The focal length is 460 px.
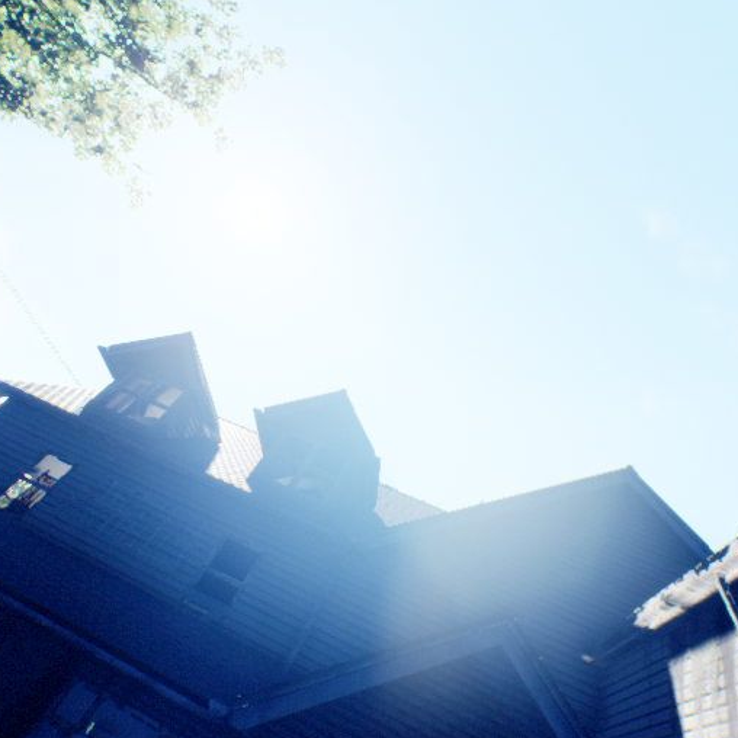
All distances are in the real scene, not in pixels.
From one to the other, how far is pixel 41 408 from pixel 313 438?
6737 mm

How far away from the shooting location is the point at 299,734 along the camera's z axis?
5.83m

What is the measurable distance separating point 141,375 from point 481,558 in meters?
10.7

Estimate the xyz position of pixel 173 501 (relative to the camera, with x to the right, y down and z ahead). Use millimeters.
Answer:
(-4311, 2991, 10658)

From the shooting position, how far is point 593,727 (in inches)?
310

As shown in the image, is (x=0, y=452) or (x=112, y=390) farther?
(x=112, y=390)

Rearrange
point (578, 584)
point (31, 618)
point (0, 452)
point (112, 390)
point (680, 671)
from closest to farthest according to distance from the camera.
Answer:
1. point (680, 671)
2. point (31, 618)
3. point (578, 584)
4. point (0, 452)
5. point (112, 390)

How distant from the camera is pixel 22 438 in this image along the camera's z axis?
11.7 metres

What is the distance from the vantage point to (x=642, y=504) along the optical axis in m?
10.9

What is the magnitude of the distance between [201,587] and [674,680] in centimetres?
1674

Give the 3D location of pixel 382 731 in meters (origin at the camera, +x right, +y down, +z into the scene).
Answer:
(0.19, 4.60, 5.86)

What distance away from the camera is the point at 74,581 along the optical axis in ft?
29.1

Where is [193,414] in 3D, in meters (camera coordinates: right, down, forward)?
(-4.94, 1.34, 13.61)

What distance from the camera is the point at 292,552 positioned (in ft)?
32.5

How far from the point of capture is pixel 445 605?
364 inches

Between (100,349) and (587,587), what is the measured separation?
1353 centimetres

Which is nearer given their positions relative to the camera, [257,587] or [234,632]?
[234,632]

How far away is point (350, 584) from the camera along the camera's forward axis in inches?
374

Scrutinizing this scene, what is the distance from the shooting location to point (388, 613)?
9.11 metres

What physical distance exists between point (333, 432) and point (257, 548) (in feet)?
11.5

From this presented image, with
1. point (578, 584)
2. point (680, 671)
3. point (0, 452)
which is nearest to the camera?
point (680, 671)

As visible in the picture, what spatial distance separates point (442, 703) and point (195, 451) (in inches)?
341

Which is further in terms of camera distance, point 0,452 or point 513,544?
point 0,452
